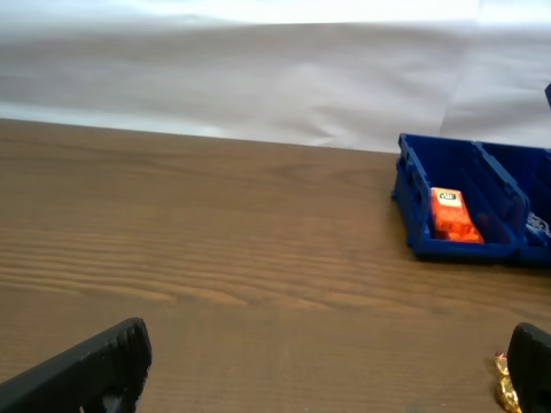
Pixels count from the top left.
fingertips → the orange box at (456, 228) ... 0.326m.
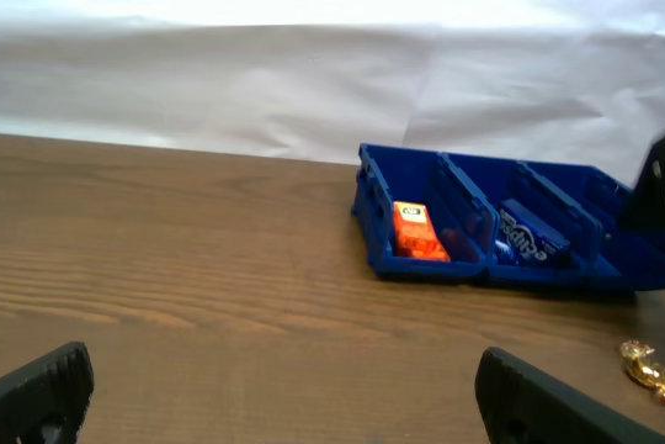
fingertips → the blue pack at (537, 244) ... 0.398m.
